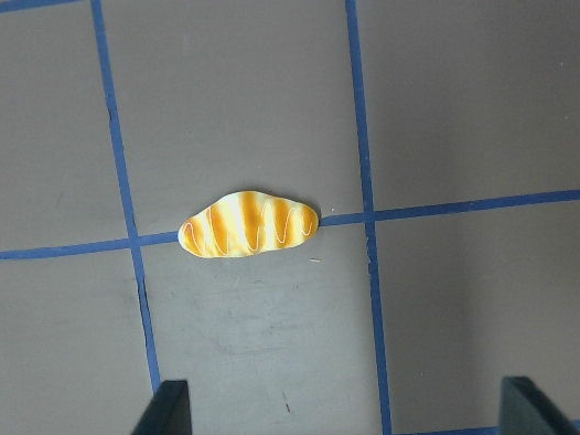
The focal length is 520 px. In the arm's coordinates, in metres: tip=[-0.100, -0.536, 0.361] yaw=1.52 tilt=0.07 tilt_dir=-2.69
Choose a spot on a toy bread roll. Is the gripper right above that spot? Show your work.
Toy bread roll: at (248, 223)
Spot straight below the gripper: (339, 247)
Error right in the picture ≈ -0.085 m
Error up in the picture ≈ 0.028 m
Picture right, in the arm's axes = (cos(yaw), sin(yaw)) = (cos(1.52), sin(1.52)) = (0.051, 0.999)
Picture up, in the arm's axes = (-sin(yaw), cos(yaw)) = (-0.999, 0.051)
Move = error right × picture right + error up × picture up = -0.085 × (0.051, 0.999) + 0.028 × (-0.999, 0.051) = (-0.032, -0.083) m
New position = tip + move = (-0.100, -0.536) + (-0.032, -0.083) = (-0.132, -0.619) m
Length of the move = √((-0.032)² + (-0.083)²) = 0.089 m
Lined up (within 0.02 m)? 0.089 ≥ 0.02, so no
